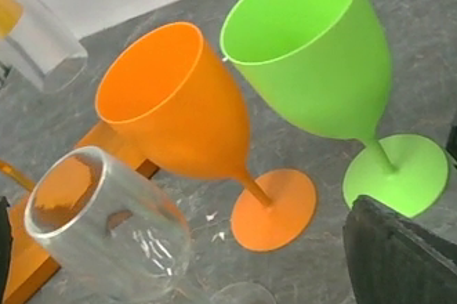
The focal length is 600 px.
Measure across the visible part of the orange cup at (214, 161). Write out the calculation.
Physical size ≈ 18.3 cm
Edge pixels: (130, 47), (278, 247)
Size in pixels = √((278 − 130)² + (247 − 47)²) = 249 px
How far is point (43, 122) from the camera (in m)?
0.801
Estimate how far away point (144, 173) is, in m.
0.578
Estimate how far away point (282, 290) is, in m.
0.417
